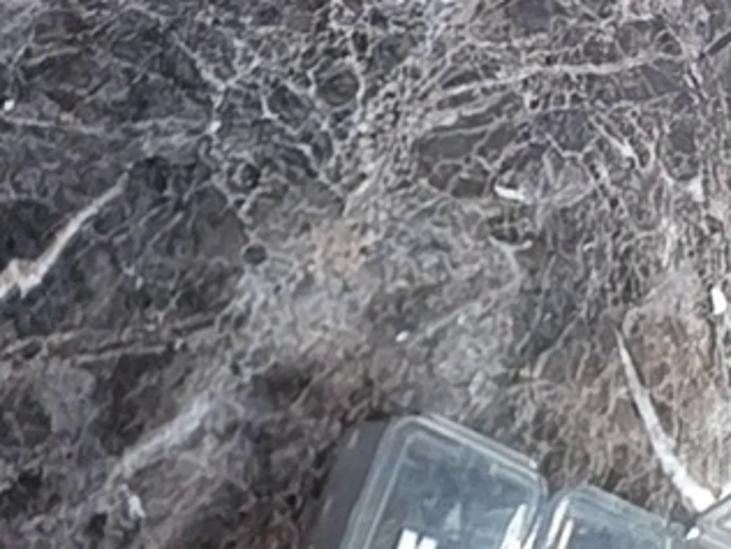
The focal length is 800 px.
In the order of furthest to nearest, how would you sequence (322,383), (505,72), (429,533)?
(505,72), (322,383), (429,533)

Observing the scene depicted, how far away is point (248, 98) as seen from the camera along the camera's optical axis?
0.417 ft

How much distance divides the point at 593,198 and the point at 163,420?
0.091 metres

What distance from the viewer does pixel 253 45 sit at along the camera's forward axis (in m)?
0.129

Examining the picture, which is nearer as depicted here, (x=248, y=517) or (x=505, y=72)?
(x=248, y=517)

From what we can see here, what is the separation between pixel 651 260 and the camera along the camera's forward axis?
155 millimetres

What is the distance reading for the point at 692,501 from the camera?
150mm

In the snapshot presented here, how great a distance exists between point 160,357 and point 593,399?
0.261 ft

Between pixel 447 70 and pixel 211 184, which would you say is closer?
pixel 211 184

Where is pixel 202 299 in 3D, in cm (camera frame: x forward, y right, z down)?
(11.9, -2.5, 0.4)

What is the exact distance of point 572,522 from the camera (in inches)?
4.41

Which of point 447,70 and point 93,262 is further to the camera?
point 447,70

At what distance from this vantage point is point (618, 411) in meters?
0.146

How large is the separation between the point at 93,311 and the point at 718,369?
4.93 inches

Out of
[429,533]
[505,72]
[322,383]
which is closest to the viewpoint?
[429,533]

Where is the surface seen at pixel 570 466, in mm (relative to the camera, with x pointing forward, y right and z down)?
(140, 38, 35)

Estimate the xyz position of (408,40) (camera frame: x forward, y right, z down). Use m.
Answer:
(0.140, 0.008, -0.042)

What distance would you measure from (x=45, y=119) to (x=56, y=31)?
1.5cm

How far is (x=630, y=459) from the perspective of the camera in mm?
146

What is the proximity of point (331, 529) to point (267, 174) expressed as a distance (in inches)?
2.21

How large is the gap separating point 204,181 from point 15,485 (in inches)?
2.14

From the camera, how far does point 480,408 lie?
13.5cm

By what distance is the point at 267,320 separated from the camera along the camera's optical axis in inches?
4.83
